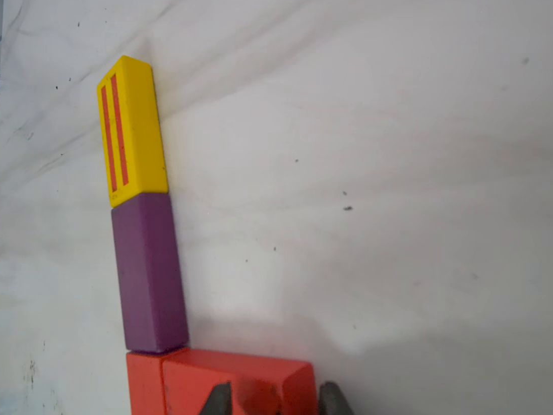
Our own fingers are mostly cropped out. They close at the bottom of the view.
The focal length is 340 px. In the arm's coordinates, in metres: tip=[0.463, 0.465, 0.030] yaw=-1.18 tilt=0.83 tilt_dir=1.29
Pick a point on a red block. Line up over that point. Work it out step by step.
Red block: pixel (266, 411)
Where the gripper would land: (274, 407)
Offset right in the picture ≈ 0.000 m
Offset up in the picture ≈ 0.001 m
Picture right, in the arm's axes = (cos(yaw), sin(yaw)) = (cos(-1.18), sin(-1.18)) = (0.381, -0.925)
Picture up, in the arm's axes = (-sin(yaw), cos(yaw)) = (0.925, 0.381)
Move = offset right × picture right + offset up × picture up = 0.000 × (0.381, -0.925) + 0.001 × (0.925, 0.381) = (0.001, 0.000) m
New position = tip + move = (0.463, 0.465) + (0.001, 0.000) = (0.464, 0.465) m
Distance to move = √(0.001² + 0.000²) = 0.001 m
Already lined up (within 0.02 m)? 0.001 < 0.02, so yes
